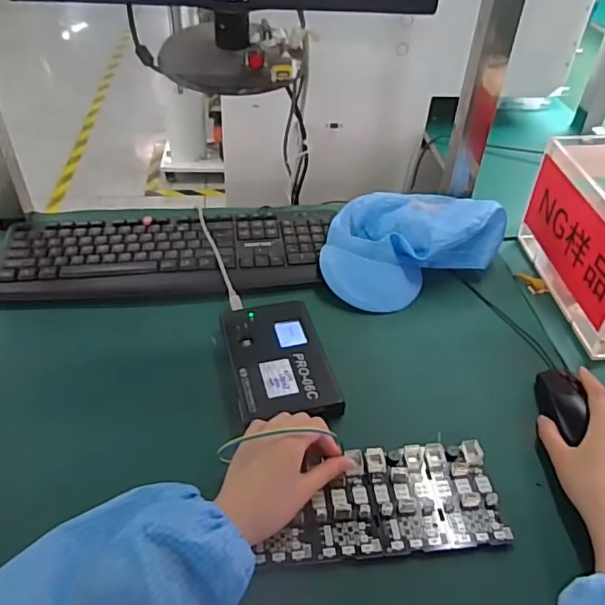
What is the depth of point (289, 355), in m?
0.57
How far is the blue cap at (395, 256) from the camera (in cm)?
72.7
